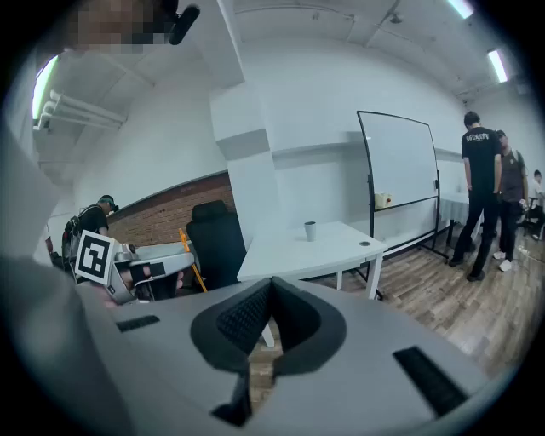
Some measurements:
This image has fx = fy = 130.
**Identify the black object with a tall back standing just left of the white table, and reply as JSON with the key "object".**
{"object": "office chair"}

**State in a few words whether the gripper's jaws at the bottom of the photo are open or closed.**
Open

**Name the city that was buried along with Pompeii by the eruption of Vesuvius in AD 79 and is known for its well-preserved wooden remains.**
Herculaneum was buried along with Pompeii by the eruption of Vesuvius in AD 79.

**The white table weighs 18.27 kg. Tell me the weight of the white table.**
The white table weighs 18.27 kg.

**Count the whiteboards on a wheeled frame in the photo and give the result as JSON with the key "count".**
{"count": 1}

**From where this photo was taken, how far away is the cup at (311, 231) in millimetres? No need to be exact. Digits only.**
795

